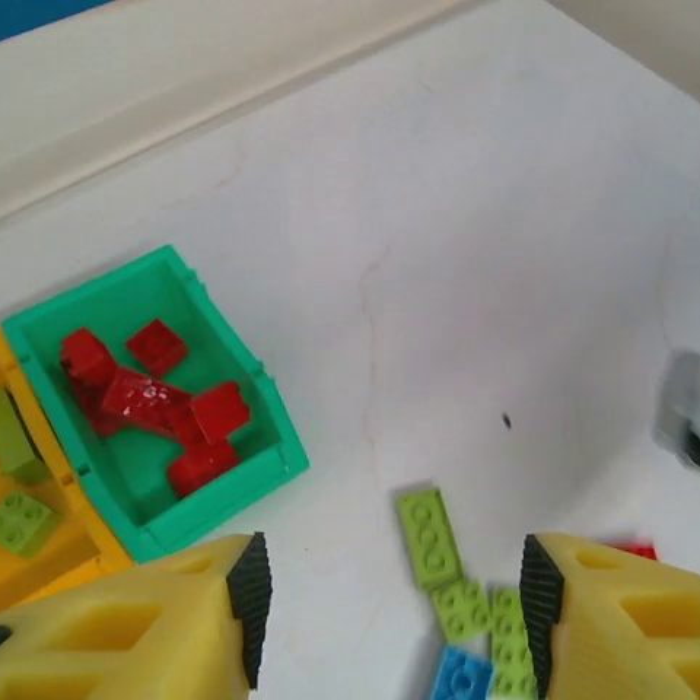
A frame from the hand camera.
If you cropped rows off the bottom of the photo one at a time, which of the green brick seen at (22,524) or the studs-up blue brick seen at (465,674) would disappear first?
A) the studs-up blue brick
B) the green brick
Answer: A) the studs-up blue brick
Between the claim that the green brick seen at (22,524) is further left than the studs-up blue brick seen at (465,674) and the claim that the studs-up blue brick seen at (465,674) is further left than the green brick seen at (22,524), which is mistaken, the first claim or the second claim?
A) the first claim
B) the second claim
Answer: B) the second claim
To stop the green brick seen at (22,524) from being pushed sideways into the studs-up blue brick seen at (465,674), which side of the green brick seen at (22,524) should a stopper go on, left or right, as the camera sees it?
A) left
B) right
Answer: B) right
